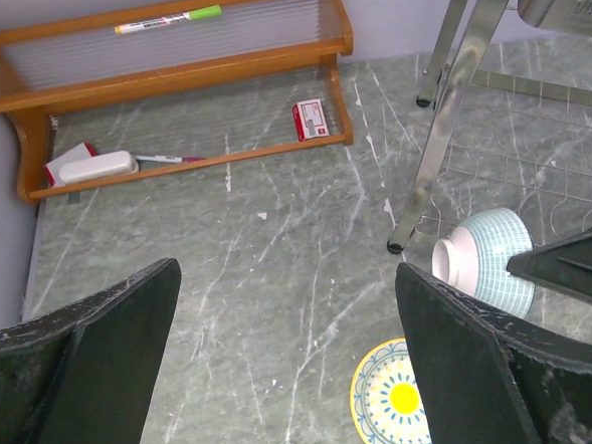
Prompt: is the camera less than 26 cm away from the spot at pixel (43, 68)
Reply YES or NO.
Response: NO

Prompt: Could you work out the distance between the spot at pixel (381, 148) and the spot at pixel (6, 337)? Roughly is fine.
Response: 58 cm

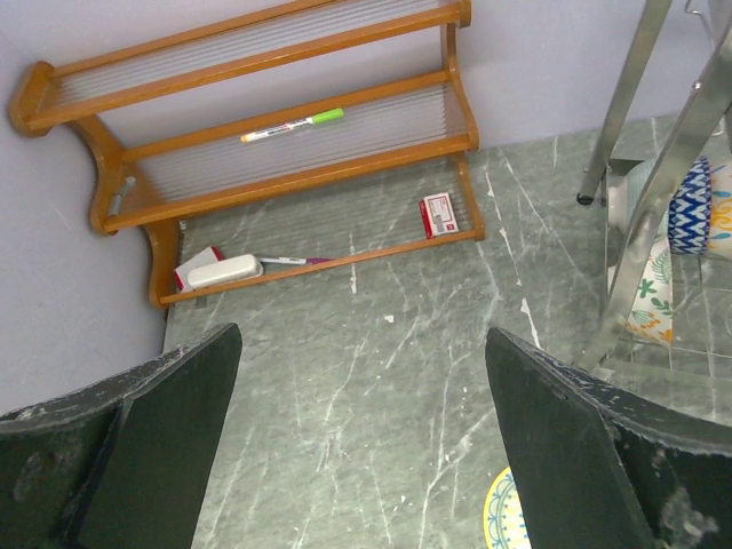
Prompt: is the camera less than 30 cm away from the spot at pixel (24, 207)
Reply YES or NO.
Response: NO

Prompt: Could you work out the distance between the spot at pixel (106, 208) and the spot at pixel (540, 406)? Roughly is fine.
Response: 62 cm

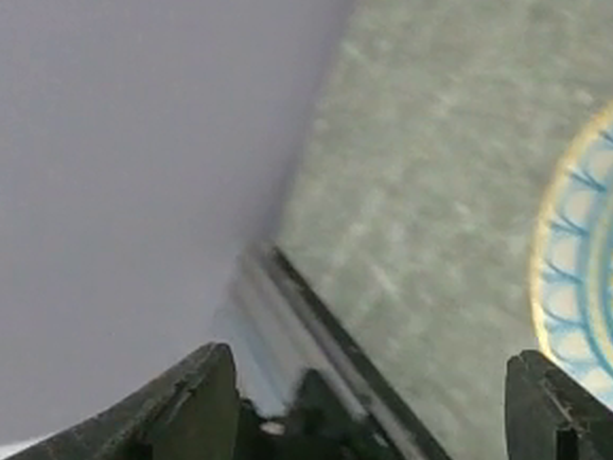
Prompt: is the camera less than 40 cm away from the spot at pixel (130, 276)
Reply YES or NO.
Response: NO

Prompt: Could you work out the distance between the spot at pixel (418, 238) and the spot at pixel (115, 92)? Roughly is fine.
Response: 29 cm

